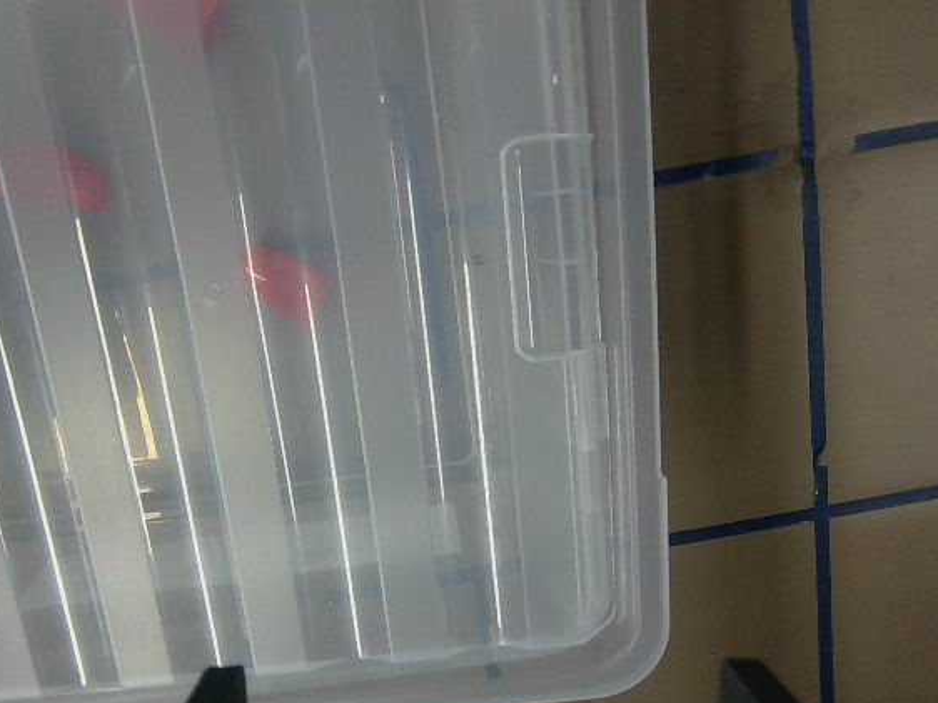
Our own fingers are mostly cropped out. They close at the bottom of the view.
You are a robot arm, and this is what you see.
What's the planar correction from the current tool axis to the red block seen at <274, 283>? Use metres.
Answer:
Left 0.088m, then up 0.096m.
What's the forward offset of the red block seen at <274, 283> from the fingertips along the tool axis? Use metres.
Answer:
~0.246m.
